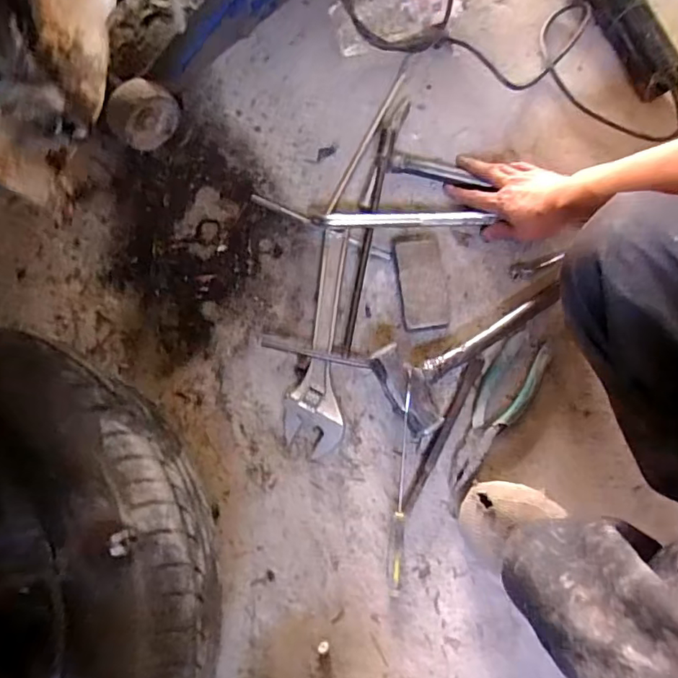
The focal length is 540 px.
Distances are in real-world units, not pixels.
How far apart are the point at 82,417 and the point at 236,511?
224 mm

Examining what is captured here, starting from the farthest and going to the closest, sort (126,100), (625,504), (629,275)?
(126,100), (625,504), (629,275)

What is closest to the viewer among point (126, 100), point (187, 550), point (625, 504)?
point (187, 550)

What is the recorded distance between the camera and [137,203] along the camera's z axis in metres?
0.74

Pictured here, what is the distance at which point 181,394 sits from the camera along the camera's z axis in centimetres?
66.9

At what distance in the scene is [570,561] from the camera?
399 millimetres

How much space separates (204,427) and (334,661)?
0.988 ft

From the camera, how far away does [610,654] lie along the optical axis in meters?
0.28

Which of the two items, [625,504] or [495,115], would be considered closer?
[625,504]

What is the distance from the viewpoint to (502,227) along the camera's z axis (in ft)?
2.13

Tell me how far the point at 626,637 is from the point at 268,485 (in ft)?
1.41

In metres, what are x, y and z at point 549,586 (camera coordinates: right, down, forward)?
(0.157, 0.184, 0.384)

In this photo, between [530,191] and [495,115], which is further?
[495,115]

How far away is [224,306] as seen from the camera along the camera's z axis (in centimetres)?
68.9

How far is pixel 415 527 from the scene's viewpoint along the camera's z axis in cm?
61.0

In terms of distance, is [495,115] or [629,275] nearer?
[629,275]

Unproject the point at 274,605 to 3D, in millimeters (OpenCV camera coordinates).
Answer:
(-69, 298, 603)

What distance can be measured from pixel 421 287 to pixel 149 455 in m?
0.35

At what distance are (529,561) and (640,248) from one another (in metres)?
0.27

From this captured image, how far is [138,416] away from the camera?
21.40 inches

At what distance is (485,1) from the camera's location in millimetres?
735

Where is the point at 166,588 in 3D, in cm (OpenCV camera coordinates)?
(-14.1, 20.8, 45.9)

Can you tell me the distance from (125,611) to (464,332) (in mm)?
450
